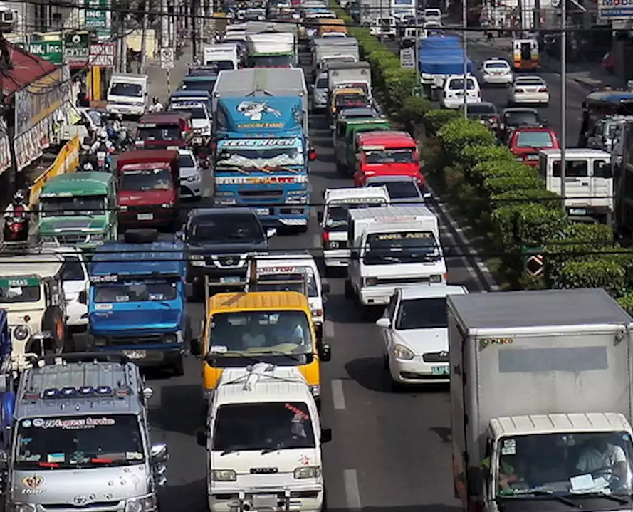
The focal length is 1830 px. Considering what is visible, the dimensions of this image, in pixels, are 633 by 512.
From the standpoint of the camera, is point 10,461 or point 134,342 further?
point 134,342

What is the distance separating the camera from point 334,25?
42.5 m

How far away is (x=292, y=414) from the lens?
19.8 m

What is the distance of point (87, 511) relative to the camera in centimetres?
1823

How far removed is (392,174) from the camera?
47.0m

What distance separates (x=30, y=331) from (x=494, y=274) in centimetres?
1129

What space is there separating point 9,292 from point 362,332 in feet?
21.4

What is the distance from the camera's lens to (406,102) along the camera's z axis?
6692 cm

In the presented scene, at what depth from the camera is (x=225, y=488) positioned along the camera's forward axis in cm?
1938

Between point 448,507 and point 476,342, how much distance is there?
171 inches

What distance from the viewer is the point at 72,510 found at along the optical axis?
718 inches

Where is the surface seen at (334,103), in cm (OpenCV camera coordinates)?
(67, -576, 6916)

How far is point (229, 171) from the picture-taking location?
4395 cm

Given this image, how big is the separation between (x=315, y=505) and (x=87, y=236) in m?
20.0

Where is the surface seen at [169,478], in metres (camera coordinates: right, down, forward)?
(-1.83, 2.77, 22.75)

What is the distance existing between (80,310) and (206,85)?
41.9 meters

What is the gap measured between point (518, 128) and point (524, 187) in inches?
582

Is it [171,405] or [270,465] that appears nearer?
[270,465]

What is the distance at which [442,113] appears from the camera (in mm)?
57814

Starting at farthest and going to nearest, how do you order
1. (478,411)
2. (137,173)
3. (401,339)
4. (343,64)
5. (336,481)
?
(343,64)
(137,173)
(401,339)
(336,481)
(478,411)

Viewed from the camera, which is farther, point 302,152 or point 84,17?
point 84,17

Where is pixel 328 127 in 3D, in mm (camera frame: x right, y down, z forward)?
(464, -4916, 70217)

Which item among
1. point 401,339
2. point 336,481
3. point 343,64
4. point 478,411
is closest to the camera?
point 478,411
